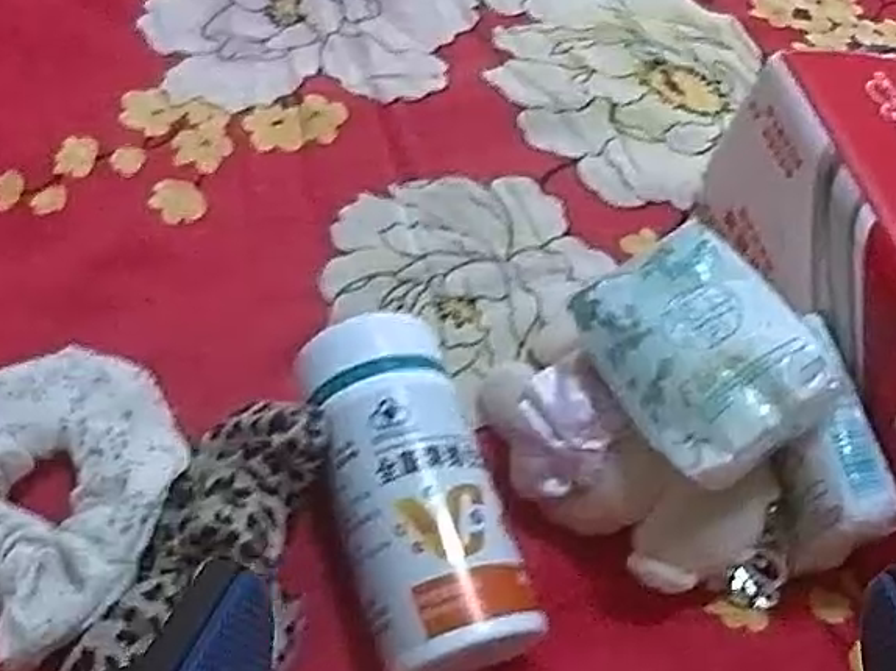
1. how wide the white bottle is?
1.8 in
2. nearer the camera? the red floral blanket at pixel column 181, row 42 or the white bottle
the white bottle
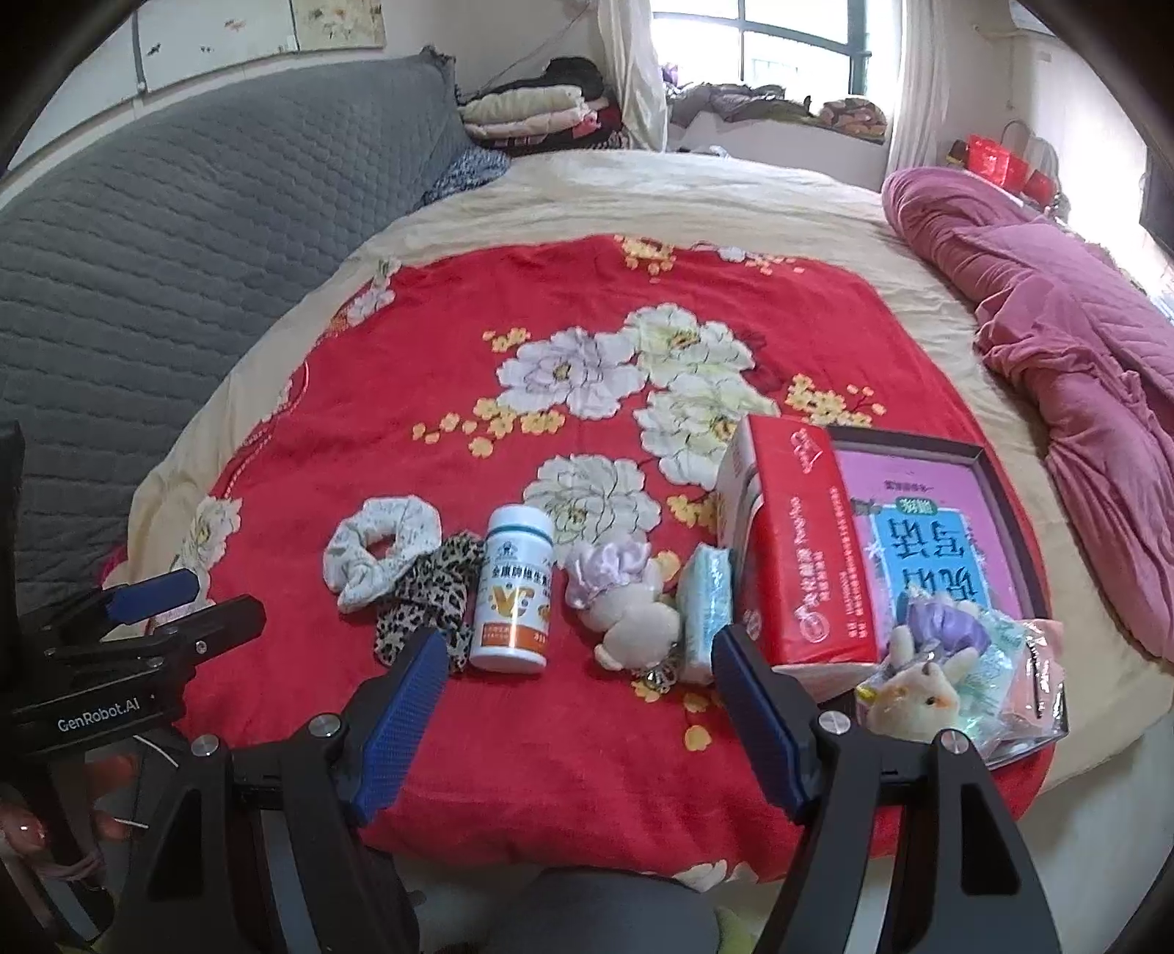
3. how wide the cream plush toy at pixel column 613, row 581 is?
2.3 in
